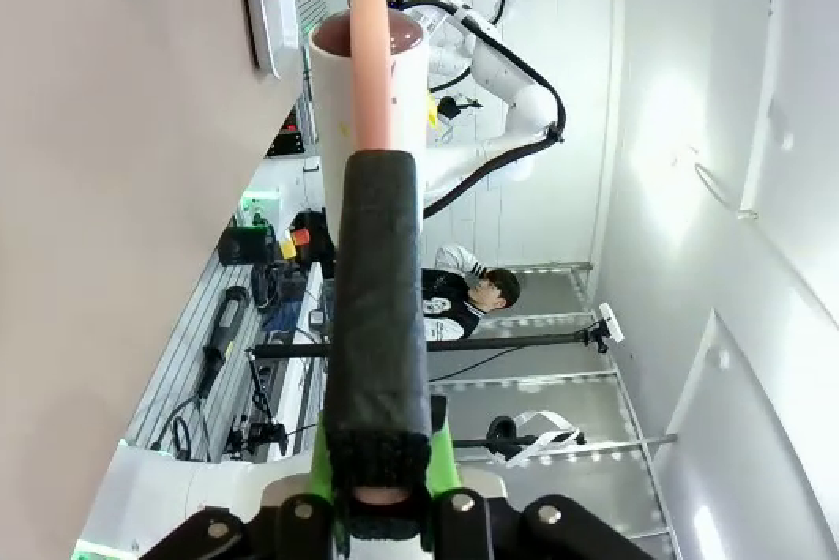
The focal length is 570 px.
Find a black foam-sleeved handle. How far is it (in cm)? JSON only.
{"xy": [377, 421], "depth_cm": 9.9}
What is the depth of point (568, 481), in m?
2.900
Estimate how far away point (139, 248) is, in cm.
47.7
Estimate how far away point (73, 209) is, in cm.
37.0
